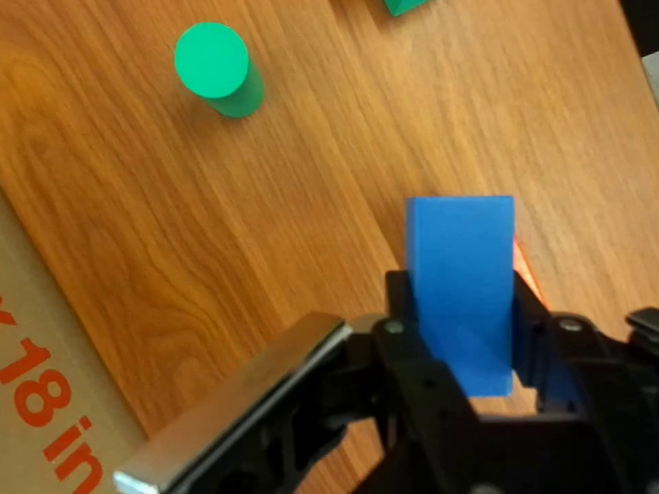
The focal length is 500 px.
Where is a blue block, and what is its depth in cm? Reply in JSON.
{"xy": [461, 254], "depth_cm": 15.2}
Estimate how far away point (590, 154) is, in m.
0.298
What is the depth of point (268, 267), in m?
0.289
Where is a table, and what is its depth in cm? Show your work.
Location: (312, 206)
Edges: (21, 221), (658, 116)
Size in pixels = √((658 − 21)² + (221 − 116)²) = 646 px
Physical size ≈ 36.5 cm
Distance = focal length × physical size ÷ size in pixels = 500 × 36.5 ÷ 646 = 28.3 cm
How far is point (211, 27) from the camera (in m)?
0.208
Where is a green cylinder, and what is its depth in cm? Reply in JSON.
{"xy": [219, 69], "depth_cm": 21.0}
